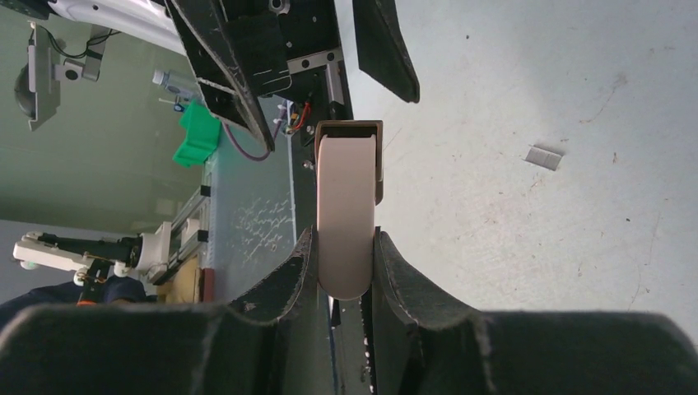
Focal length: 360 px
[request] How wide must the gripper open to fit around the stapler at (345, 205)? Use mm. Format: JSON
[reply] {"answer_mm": 22}
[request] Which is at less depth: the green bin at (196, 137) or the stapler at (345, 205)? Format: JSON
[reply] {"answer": "stapler"}
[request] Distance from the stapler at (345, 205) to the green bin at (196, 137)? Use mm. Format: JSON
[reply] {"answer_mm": 871}
